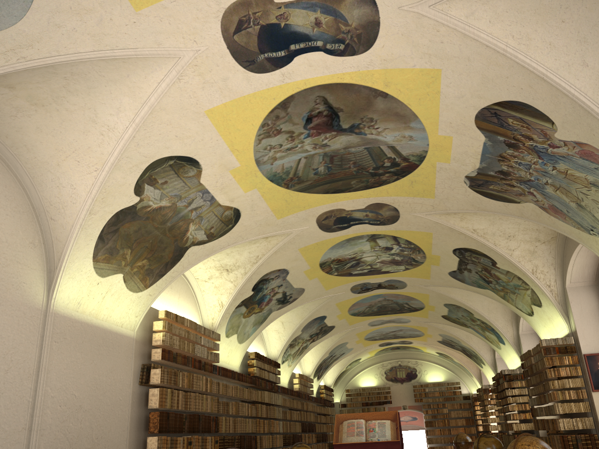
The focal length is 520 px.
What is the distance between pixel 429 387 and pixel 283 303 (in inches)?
905

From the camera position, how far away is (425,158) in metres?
11.6

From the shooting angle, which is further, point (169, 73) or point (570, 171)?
point (570, 171)

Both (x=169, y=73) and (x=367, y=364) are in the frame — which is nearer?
(x=169, y=73)

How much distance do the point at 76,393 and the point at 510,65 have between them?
9.87 meters

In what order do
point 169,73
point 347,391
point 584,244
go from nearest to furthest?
point 169,73 → point 584,244 → point 347,391

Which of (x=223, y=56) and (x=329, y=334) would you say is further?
(x=329, y=334)

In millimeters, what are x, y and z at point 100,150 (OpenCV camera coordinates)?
(-3555, -1510, 9284)

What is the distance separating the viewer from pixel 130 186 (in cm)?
1016

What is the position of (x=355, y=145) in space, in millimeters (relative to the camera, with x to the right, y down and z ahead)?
(1227, -1969, 11391)

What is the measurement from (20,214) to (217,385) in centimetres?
868

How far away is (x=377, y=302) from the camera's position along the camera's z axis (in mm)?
25119

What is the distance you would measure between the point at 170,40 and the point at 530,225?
35.7 feet

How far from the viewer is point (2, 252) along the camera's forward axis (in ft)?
29.3

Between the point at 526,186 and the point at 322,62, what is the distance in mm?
5409

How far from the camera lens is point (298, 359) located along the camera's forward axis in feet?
89.8

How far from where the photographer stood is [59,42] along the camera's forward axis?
7.13 metres

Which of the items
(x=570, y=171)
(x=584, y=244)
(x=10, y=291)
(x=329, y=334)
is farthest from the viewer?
(x=329, y=334)

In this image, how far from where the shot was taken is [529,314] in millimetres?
17705

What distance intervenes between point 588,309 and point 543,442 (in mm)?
6580

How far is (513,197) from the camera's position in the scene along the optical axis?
11.9m

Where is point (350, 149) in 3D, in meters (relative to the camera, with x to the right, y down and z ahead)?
(1.14, -1.90, 11.58)

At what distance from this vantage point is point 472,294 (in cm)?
2179
